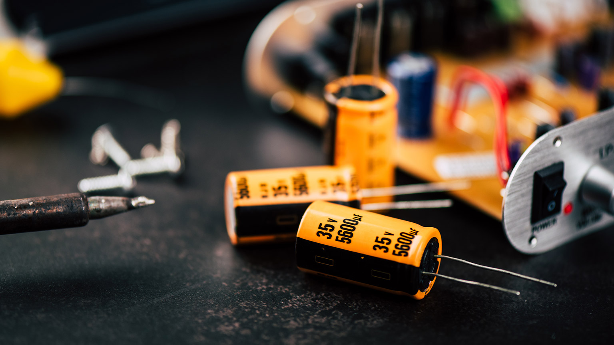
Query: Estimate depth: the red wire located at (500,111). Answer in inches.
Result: 9.2in
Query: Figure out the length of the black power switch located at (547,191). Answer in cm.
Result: 1.5cm
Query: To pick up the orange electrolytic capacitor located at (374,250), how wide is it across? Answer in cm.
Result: 1.7cm
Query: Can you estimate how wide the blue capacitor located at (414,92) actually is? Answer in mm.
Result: 11mm
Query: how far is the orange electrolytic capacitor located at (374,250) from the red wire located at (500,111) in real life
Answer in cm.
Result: 5.8cm
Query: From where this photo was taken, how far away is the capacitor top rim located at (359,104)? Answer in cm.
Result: 22.8cm
